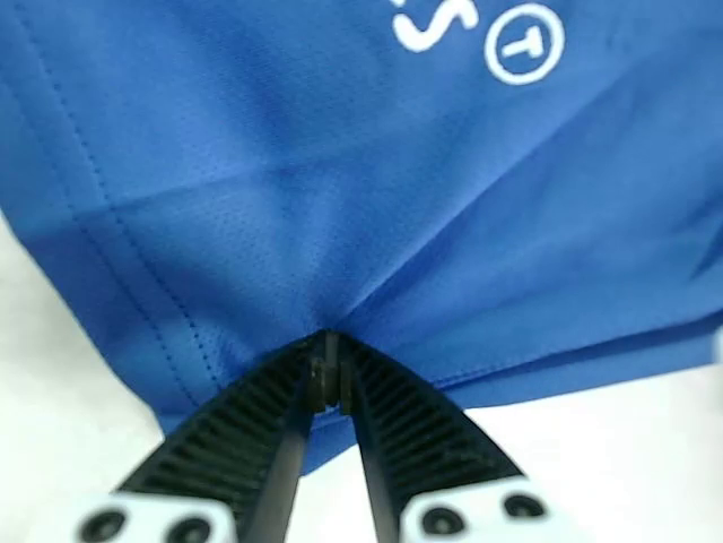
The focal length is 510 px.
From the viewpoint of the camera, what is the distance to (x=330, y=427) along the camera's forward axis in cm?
12.5

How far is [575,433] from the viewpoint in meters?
0.13

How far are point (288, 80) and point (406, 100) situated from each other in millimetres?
22

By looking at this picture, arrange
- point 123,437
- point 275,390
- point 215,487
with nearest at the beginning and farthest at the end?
point 215,487 → point 275,390 → point 123,437

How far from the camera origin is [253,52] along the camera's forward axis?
0.294 feet

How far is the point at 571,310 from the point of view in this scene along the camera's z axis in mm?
127

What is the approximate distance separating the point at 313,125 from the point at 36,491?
0.12 metres

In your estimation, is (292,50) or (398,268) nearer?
(292,50)

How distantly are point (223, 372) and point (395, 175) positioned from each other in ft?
0.19

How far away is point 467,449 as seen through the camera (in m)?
0.09

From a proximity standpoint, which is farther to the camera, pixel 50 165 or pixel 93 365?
pixel 93 365

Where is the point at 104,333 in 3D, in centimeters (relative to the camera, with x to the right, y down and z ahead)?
(-5.6, 1.3, 11.1)

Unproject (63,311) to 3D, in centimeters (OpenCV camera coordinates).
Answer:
(-6.4, 0.8, 11.0)

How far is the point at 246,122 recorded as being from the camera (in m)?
0.10

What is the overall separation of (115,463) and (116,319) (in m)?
0.04

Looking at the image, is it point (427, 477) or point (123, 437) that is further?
point (123, 437)

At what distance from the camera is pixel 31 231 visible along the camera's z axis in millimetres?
97

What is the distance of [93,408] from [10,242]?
4.4 cm

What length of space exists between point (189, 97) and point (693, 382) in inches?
5.02

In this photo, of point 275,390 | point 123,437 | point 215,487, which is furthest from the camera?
point 123,437

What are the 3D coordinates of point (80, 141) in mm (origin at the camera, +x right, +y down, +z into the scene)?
(-50, -23, 91)

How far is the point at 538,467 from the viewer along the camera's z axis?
0.13 metres

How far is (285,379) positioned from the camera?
0.10 m
